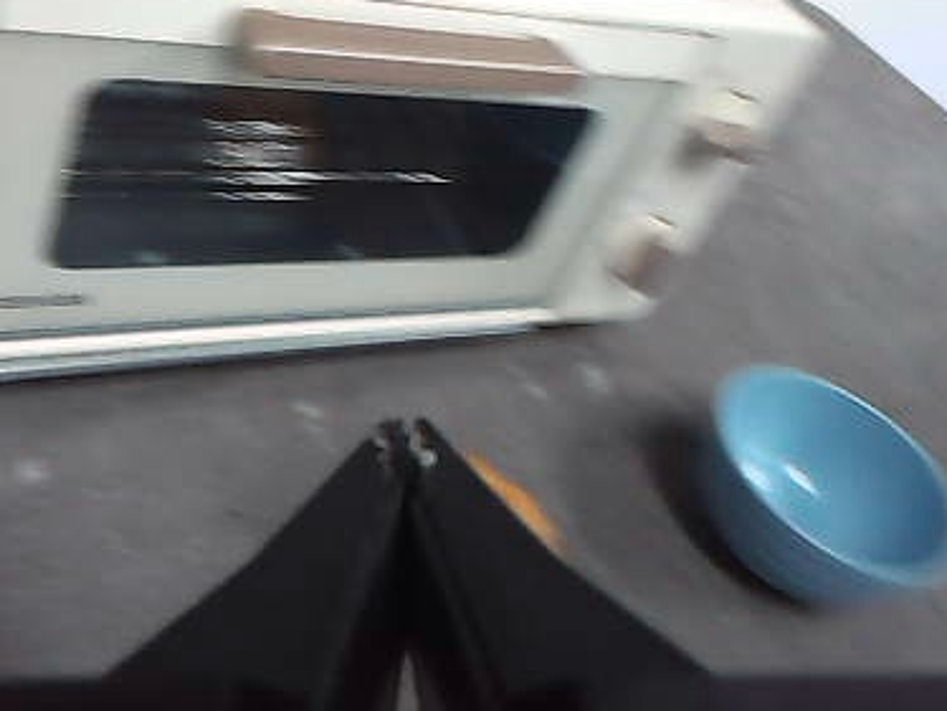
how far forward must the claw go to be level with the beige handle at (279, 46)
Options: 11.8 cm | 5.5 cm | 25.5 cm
25.5 cm
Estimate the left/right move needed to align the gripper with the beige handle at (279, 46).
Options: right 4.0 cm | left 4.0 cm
left 4.0 cm
